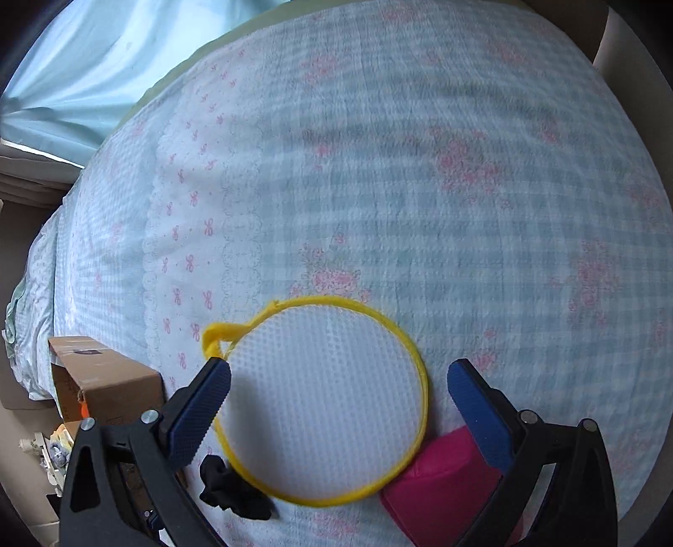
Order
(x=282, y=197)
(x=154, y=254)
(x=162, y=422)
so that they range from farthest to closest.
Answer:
(x=154, y=254), (x=282, y=197), (x=162, y=422)

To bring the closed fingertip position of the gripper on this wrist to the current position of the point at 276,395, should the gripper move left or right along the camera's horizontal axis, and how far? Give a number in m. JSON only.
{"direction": "left", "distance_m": 0.029}

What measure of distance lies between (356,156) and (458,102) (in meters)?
0.086

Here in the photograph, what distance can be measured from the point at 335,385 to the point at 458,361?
0.058 meters

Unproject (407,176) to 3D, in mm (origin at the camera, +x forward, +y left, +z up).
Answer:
(142, -43, 68)

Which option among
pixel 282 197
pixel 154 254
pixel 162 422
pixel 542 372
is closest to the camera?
pixel 162 422

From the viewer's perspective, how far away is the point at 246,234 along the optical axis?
0.181m

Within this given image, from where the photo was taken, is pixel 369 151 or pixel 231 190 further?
pixel 231 190

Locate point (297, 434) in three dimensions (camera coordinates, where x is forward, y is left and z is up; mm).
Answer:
(103, 18, -66)

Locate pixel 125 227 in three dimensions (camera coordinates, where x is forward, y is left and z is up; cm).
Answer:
(26.6, 29.7, 8.6)

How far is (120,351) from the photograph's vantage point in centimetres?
26.4

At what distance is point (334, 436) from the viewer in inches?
4.10

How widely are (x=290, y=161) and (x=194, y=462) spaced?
31.4cm

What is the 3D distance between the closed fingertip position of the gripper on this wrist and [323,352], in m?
0.011

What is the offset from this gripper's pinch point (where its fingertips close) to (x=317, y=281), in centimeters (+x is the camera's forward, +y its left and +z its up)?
(3.0, 1.3, 4.1)

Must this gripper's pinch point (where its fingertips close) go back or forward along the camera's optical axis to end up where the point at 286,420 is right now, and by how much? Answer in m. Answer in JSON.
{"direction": "back", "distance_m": 0.024}

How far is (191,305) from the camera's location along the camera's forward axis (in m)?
0.203

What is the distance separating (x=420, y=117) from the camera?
0.139 metres

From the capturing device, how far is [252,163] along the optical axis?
7.20 inches

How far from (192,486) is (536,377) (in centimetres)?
36.2

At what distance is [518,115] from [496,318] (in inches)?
5.56

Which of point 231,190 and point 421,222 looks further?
point 231,190

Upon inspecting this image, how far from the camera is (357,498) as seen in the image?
0.091m

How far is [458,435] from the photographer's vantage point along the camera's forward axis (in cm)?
10.9

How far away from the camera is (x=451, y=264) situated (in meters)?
0.132
